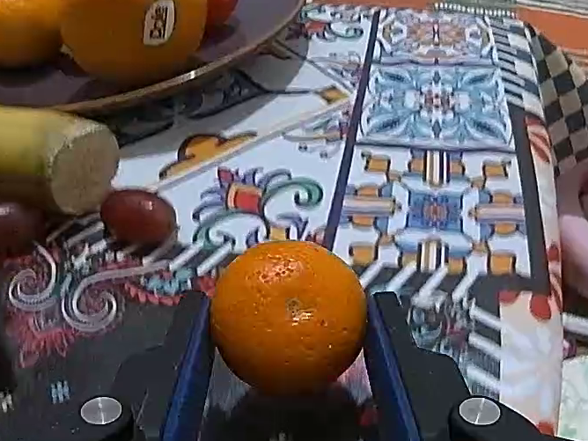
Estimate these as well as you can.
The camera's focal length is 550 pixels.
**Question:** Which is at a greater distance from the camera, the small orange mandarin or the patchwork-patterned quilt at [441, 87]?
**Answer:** The patchwork-patterned quilt

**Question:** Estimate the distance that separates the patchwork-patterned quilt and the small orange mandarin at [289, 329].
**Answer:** 17.0 centimetres

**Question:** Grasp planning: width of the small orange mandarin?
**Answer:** 3.2 centimetres

